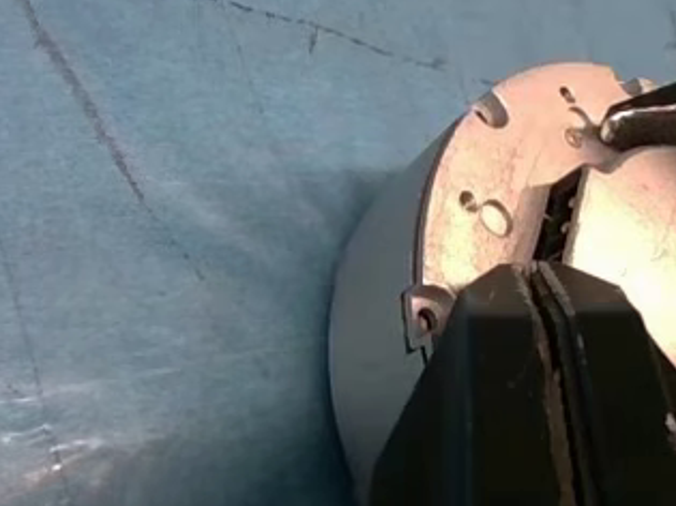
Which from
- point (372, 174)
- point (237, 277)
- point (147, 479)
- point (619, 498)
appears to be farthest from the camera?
point (372, 174)

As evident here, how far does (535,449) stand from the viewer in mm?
65

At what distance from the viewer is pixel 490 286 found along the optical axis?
0.286 ft

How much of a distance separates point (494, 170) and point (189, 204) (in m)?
0.050

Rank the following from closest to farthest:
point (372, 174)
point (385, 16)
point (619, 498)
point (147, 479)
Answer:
point (619, 498) < point (147, 479) < point (372, 174) < point (385, 16)

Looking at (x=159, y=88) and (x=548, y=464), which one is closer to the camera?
(x=548, y=464)

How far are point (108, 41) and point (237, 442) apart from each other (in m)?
0.070

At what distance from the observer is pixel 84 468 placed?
0.113m

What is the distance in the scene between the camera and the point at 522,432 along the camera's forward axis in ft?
0.218

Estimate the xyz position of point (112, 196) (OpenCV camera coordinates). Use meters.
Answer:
(-0.033, -0.009, 0.133)

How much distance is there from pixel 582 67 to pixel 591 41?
0.109 m

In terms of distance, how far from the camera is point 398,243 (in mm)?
120

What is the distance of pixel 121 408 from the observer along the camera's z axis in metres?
0.119

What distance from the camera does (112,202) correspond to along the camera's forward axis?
0.133m

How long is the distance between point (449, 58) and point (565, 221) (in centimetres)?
8.8

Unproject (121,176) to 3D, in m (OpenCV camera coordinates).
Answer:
(-0.033, -0.012, 0.135)

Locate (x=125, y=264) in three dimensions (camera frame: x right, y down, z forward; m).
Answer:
(-0.031, 0.002, 0.129)

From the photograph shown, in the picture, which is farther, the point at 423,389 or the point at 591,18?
the point at 591,18

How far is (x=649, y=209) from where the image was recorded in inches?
4.74

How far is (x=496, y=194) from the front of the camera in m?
0.120

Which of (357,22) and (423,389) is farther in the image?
(357,22)

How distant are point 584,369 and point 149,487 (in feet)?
0.221
